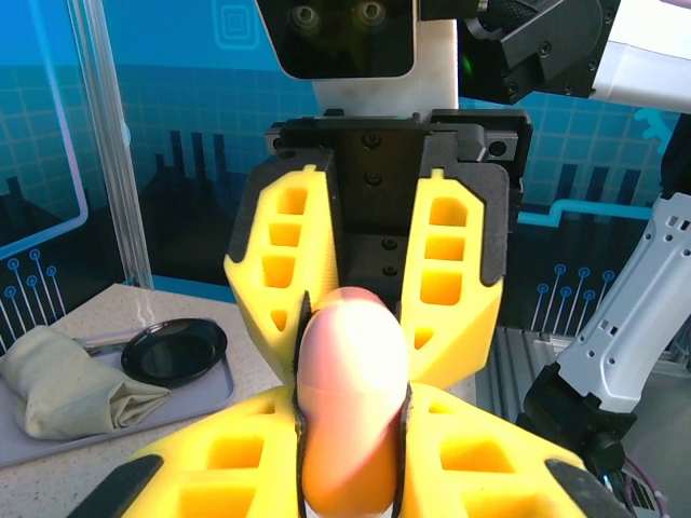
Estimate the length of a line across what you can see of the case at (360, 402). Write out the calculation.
Physical size ≈ 2.0 cm
Edges: (297, 402), (406, 402)
Apparent size = 406 - 297 = 109 px
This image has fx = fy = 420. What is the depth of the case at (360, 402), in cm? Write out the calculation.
Distance from the camera = focal length · physical size / apparent size = 420 · 2.0 / 109 = 7.7 cm
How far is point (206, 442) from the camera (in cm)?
6.7
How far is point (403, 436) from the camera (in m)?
0.072
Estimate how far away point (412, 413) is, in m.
0.077
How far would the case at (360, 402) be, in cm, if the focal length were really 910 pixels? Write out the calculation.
Distance from the camera = focal length · physical size / apparent size = 910 · 2.0 / 109 = 16.7 cm
